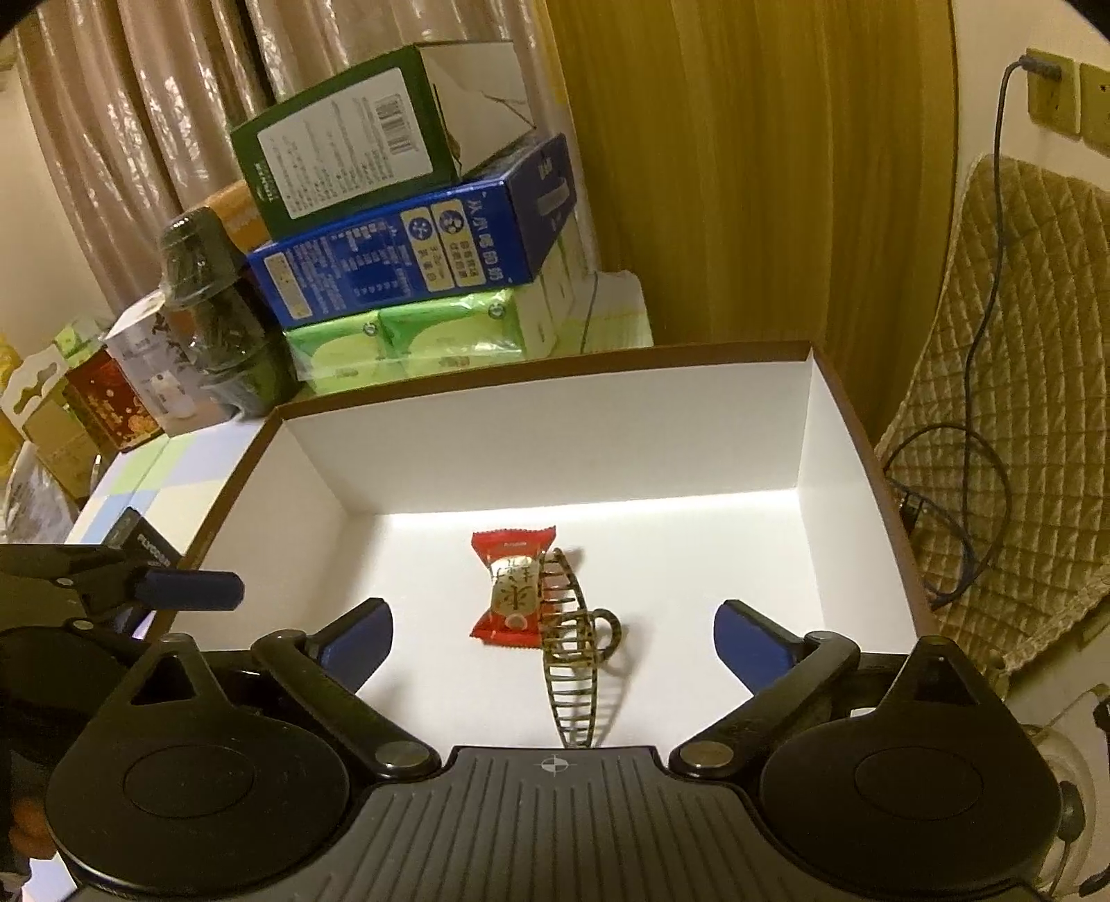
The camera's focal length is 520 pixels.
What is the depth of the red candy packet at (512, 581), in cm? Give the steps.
Actual size: about 6.9 cm
Edges: (512, 645), (513, 529)
Size in the image = sqrt((513 - 512)^2 + (645 - 529)^2) = 116 px
Depth = focal length * actual size / size in the image = 520 * 6.9 / 116 = 30.9 cm
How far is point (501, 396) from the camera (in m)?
0.294
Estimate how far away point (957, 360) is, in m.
0.474
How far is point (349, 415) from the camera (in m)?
0.317
